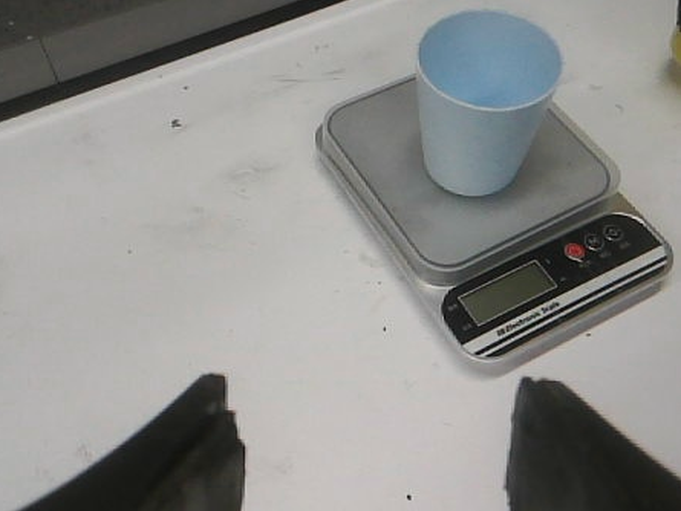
**Does the point at (57, 100) lie farther from the camera than the point at (237, 423)? True or false?**
True.

**Does the point at (527, 291) lie farther from the camera than the point at (323, 69)? True or false?**
False.

**Does the point at (576, 61) lie farther from the camera than the point at (378, 231)? True or false?**
True.

